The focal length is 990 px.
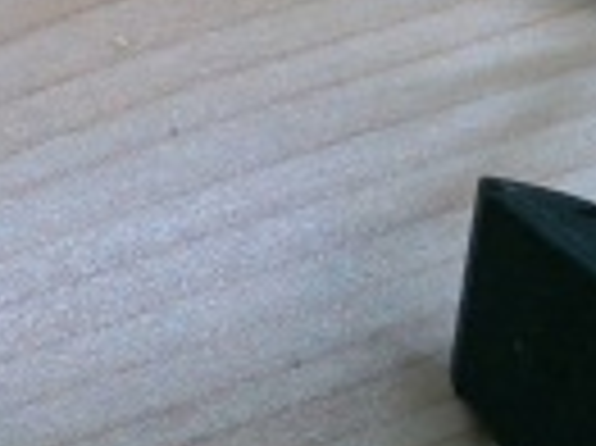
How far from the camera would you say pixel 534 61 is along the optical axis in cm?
14.2

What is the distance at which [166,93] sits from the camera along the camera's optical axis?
127 mm

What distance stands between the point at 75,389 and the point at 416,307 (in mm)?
41

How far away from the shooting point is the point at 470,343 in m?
0.113

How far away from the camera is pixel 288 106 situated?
13.0 cm

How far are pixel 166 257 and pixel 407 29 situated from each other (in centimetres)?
4.8

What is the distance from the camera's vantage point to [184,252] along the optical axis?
11.8cm

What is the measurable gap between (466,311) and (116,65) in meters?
0.054

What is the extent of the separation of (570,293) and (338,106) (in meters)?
0.053

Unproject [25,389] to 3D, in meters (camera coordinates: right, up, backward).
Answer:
(-0.030, -0.018, -0.106)

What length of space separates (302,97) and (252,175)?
14 mm

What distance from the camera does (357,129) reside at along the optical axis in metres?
0.131

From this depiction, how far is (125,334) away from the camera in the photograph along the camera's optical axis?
112 millimetres

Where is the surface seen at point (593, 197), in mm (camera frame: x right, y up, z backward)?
(35, 3, -134)

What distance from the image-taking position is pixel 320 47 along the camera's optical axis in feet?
0.445

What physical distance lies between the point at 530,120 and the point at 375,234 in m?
0.028

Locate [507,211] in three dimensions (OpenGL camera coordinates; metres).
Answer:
(0.017, 0.001, -0.093)

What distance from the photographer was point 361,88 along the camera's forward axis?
5.27 inches
